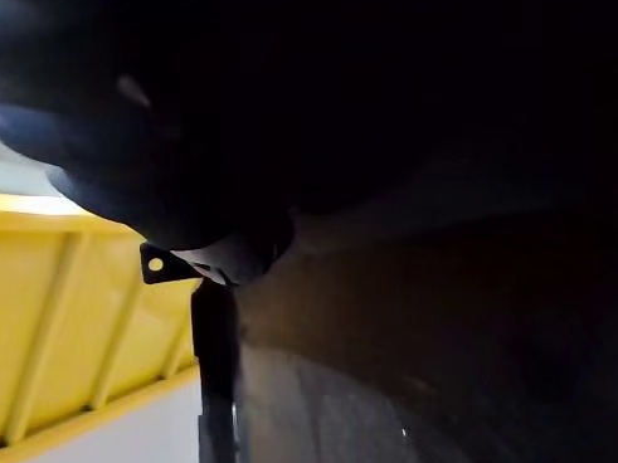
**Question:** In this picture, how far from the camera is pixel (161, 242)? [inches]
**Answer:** 3.0 inches.

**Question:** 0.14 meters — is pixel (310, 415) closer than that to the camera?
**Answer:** Yes.

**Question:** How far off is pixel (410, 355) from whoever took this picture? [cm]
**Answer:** 7.5 centimeters.

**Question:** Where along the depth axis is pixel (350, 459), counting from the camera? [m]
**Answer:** 0.086 meters.

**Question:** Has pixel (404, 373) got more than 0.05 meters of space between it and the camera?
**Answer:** Yes.

